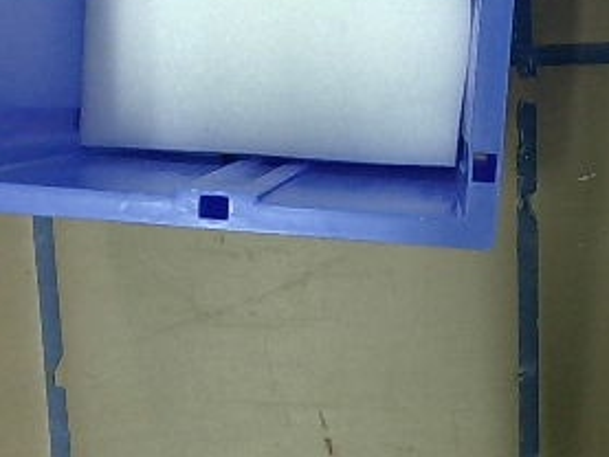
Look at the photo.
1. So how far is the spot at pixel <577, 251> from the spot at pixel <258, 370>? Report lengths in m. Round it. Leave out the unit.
0.17
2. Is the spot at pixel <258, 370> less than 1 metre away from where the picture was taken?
Yes.
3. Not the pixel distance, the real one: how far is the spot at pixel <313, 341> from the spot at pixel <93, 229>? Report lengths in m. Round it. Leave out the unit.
0.12
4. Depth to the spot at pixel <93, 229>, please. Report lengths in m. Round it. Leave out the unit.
0.53
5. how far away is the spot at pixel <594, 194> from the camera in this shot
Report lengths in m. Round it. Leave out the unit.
0.48
